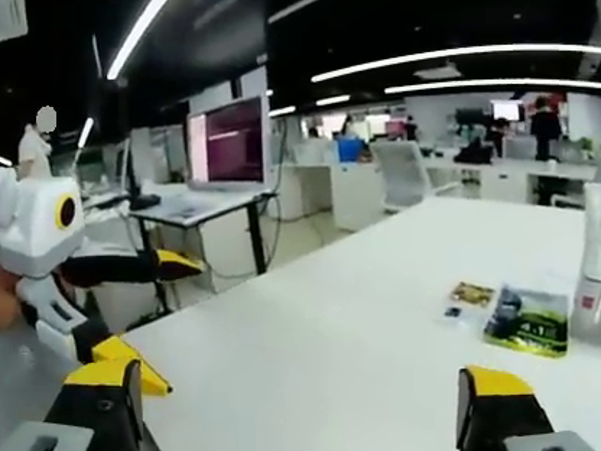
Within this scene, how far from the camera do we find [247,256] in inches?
86.18

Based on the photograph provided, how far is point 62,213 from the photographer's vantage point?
17.1cm

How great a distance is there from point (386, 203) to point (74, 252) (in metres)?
2.152

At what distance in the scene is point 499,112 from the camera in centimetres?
395.2

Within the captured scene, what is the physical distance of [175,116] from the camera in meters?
4.651

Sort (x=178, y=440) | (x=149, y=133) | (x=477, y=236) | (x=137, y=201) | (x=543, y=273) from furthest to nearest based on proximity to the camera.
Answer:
(x=149, y=133)
(x=137, y=201)
(x=477, y=236)
(x=543, y=273)
(x=178, y=440)

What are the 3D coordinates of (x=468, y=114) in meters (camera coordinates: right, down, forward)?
(3.006, -1.980, 4.615)

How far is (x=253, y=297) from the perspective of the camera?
49.2cm

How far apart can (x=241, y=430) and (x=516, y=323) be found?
1.123ft

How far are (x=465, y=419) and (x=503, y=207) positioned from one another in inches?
40.42

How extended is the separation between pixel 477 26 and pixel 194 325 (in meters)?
4.671

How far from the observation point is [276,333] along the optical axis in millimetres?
385

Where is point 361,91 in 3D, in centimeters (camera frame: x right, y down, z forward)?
(112.7, -245.7, 516.0)

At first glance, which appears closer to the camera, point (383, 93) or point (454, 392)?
point (454, 392)

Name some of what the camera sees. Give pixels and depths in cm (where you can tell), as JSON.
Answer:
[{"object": "tall white tube", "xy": [597, 245]}, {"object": "small card", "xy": [470, 295], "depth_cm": 40.2}, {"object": "flat green-and-black packet", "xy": [528, 317], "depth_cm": 30.7}]

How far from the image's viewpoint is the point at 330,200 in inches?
154.71

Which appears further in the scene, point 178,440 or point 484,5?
point 484,5

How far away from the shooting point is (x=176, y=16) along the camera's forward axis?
68.5 centimetres
